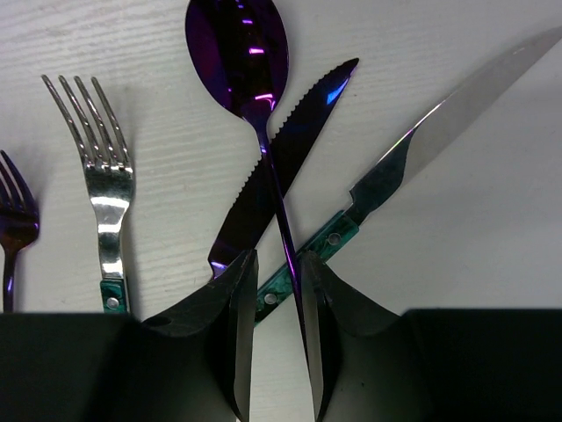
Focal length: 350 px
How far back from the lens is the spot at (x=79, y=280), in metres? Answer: 0.185 metres.
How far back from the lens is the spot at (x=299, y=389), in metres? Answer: 0.205 metres.
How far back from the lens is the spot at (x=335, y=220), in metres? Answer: 0.166 metres.
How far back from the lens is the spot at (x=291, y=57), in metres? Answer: 0.147 metres.
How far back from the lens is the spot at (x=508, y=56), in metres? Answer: 0.145 metres.
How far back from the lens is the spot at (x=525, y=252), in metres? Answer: 0.174 metres.
